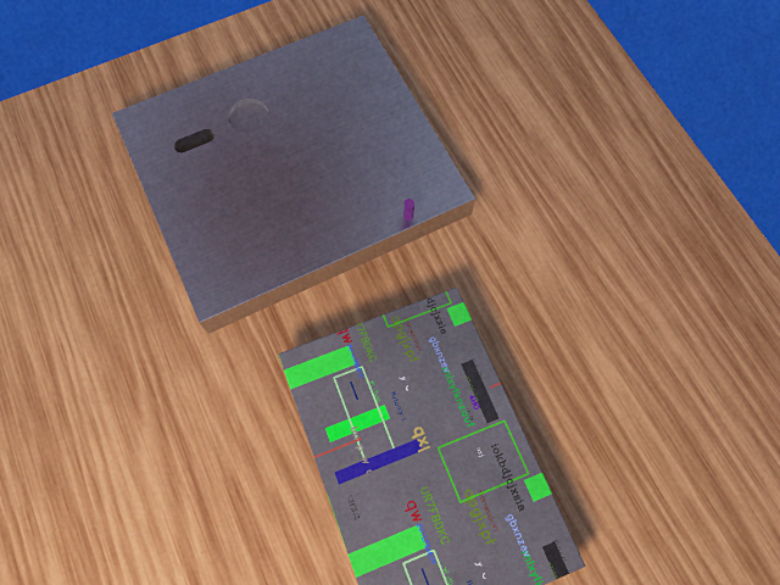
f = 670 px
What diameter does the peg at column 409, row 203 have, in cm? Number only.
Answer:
0.7
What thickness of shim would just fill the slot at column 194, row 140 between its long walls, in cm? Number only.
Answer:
1.3
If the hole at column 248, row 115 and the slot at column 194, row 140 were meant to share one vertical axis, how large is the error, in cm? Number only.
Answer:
4.6
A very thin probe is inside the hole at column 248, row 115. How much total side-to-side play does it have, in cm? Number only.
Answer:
3.1
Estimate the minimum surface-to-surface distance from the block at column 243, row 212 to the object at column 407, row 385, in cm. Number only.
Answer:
4.9
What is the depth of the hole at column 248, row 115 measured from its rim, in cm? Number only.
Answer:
0.6
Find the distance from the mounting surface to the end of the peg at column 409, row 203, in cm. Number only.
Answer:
1.9
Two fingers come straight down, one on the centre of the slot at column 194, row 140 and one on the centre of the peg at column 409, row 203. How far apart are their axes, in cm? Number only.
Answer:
17.4
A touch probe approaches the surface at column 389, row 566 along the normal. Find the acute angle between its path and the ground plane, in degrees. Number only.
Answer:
90
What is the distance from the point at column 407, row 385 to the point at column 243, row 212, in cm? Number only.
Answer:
17.7
